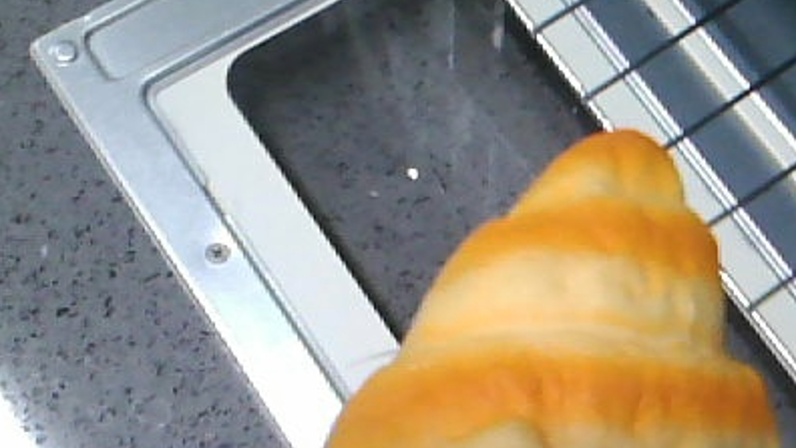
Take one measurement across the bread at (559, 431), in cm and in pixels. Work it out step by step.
Physical span ≈ 5.8 cm
Edges: (338, 421), (777, 441)
Span in pixels = √((777 − 338)² + (441 − 421)²) = 439 px
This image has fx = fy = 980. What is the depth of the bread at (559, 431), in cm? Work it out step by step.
Depth = focal length × physical span / span in pixels = 980 × 5.8 / 439 = 12.9 cm
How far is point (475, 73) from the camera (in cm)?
34.1
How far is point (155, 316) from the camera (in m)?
0.303
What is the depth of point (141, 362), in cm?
29.8
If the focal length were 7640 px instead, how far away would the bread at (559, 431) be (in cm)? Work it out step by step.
Depth = focal length × physical span / span in pixels = 7640 × 5.8 / 439 = 100.9 cm
